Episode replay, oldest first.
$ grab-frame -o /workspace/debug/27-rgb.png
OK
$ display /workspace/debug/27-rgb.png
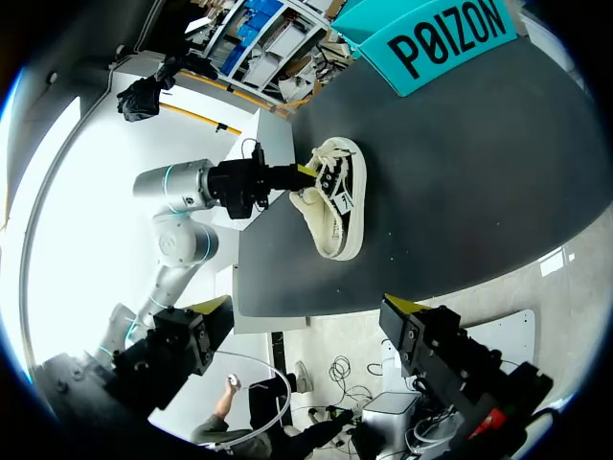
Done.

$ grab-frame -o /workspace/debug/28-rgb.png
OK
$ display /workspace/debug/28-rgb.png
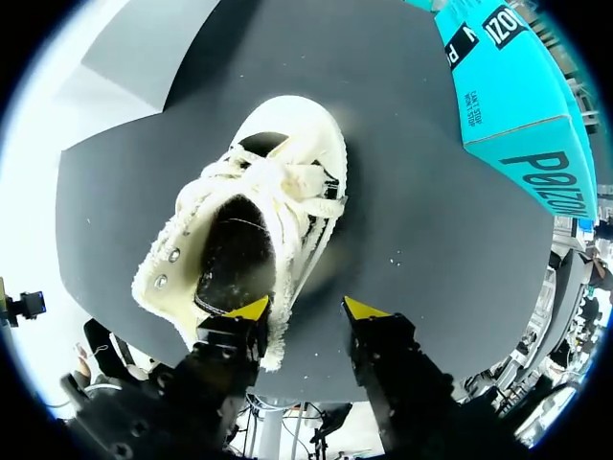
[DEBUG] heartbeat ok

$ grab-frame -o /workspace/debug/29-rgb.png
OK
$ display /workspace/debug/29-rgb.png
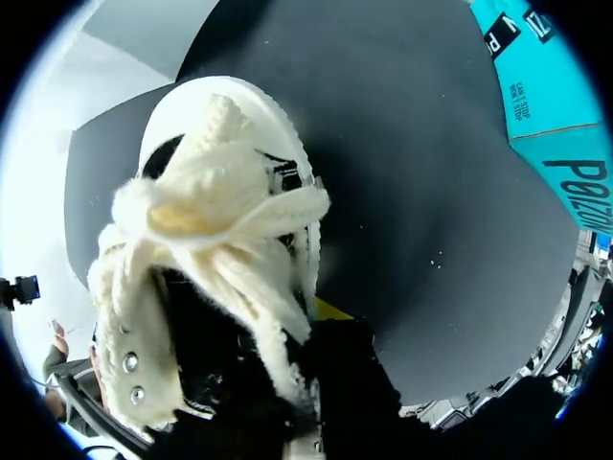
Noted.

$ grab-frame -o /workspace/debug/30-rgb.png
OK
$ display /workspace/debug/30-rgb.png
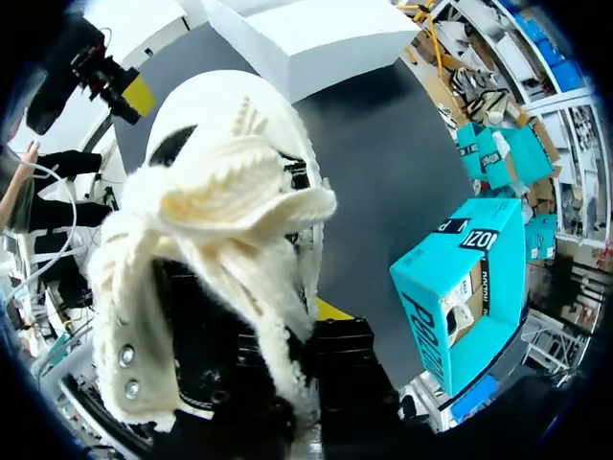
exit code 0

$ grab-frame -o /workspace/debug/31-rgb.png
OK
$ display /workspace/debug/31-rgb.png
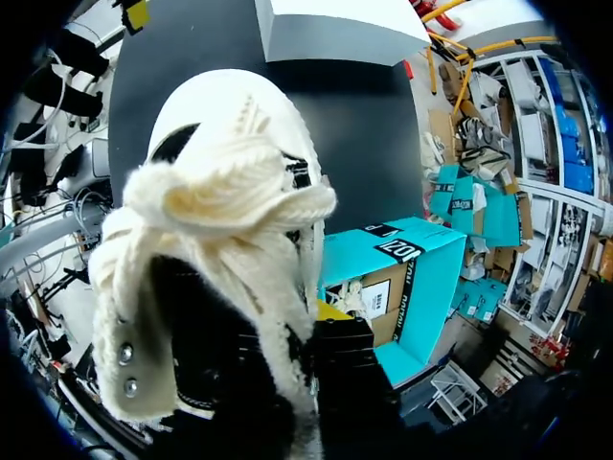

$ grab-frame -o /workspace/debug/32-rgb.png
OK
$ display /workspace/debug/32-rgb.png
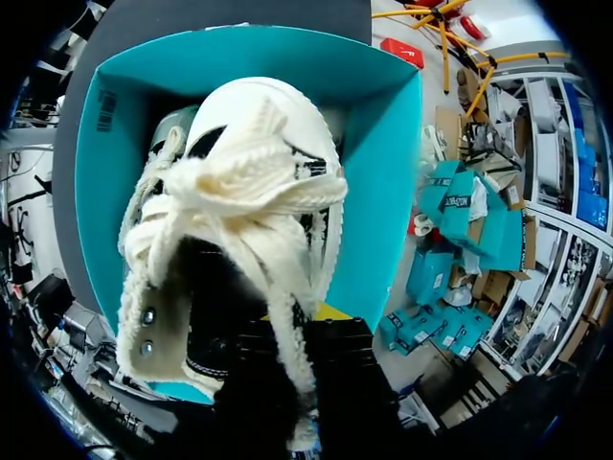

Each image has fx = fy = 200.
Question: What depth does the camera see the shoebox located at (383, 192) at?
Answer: 17.4cm

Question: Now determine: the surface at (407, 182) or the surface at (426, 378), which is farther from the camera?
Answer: the surface at (426, 378)

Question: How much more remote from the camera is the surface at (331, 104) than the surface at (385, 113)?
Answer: 5.8cm

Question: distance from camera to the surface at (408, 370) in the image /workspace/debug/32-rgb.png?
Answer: 180.7cm

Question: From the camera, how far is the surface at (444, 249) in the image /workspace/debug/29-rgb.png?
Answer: 14.3cm

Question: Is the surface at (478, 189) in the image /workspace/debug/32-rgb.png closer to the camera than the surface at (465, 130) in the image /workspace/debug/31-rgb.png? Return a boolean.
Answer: true

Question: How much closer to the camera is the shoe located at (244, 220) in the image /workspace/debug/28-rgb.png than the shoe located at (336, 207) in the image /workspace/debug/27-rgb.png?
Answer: 20.7cm

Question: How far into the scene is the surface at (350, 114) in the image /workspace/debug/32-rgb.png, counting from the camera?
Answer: 22.8cm

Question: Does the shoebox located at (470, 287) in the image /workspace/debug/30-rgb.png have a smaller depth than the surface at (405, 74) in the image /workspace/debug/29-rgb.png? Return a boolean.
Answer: false

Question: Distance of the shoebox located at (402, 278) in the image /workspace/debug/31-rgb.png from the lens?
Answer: 47.1cm

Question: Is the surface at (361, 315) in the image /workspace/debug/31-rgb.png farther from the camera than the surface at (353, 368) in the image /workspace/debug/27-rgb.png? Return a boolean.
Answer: false

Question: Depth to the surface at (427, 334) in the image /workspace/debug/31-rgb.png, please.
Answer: 40.1cm

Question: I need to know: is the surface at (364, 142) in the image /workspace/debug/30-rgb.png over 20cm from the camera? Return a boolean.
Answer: true

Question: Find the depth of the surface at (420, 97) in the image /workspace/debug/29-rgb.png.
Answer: 12.3cm

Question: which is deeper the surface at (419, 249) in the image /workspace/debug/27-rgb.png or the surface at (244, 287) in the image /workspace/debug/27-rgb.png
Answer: the surface at (244, 287) in the image /workspace/debug/27-rgb.png

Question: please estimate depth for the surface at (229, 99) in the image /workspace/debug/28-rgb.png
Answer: 16.5cm

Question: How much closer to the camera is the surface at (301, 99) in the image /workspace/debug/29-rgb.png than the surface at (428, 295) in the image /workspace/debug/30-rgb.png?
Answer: 10.9cm

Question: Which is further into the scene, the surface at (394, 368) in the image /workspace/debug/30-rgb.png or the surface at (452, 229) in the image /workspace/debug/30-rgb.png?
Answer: the surface at (394, 368) in the image /workspace/debug/30-rgb.png

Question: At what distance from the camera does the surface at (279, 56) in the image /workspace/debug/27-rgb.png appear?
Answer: 164.3cm

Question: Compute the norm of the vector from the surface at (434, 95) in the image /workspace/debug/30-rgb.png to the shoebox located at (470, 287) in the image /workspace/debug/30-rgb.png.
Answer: 143.2cm

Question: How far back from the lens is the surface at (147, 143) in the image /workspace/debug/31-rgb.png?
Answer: 25.8cm

